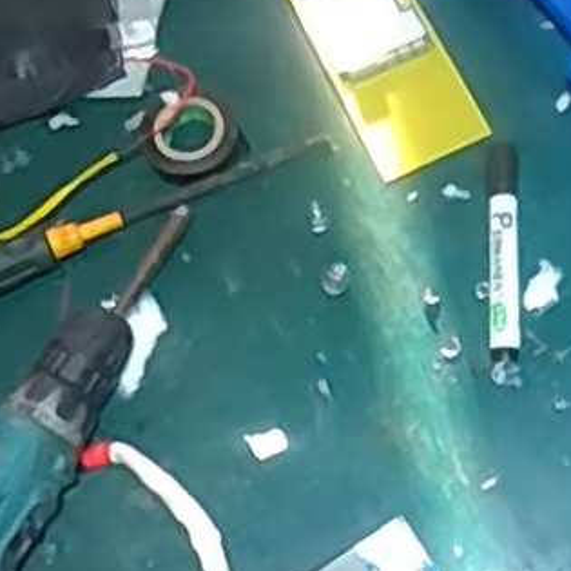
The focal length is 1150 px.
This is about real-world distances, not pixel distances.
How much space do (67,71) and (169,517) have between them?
28.0cm

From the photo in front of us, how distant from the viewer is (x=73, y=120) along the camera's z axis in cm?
71.5

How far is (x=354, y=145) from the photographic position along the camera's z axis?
2.241ft

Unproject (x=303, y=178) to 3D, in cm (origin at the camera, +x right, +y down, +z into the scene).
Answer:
(1.1, -6.3, 67.6)

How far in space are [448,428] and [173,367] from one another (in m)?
0.156

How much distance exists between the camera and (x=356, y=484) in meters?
0.609

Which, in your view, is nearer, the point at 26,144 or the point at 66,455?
the point at 66,455

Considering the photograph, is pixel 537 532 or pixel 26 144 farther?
pixel 26 144

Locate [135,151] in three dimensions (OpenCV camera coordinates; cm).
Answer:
(-9.0, -8.0, 68.5)

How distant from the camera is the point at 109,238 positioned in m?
0.672

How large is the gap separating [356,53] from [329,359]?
19.6 centimetres

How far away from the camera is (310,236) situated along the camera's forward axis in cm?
66.3

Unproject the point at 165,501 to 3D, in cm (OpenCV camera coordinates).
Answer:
(-5.9, 10.7, 58.6)

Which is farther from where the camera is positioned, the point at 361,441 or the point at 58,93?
the point at 58,93

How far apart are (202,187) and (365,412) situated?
16.5 centimetres

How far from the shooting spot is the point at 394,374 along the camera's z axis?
0.630 metres

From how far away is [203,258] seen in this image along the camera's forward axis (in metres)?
0.666

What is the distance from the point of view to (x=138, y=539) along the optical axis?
2.009ft

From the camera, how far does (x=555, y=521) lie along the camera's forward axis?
58.9 centimetres

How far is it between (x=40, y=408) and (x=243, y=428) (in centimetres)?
10.9

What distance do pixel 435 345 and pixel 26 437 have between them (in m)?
0.221
